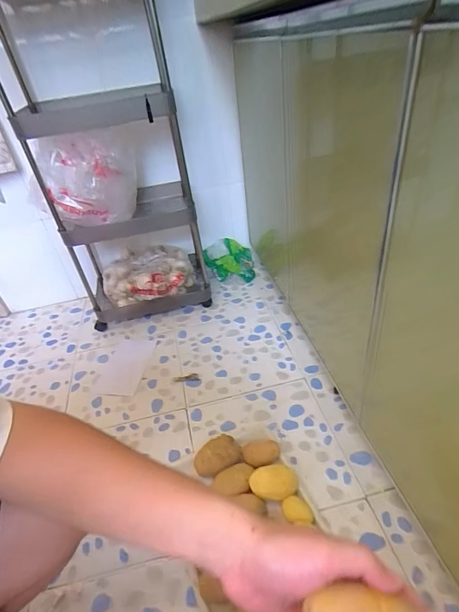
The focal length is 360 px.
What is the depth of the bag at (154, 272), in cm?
117.0
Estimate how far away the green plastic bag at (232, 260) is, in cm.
130.2
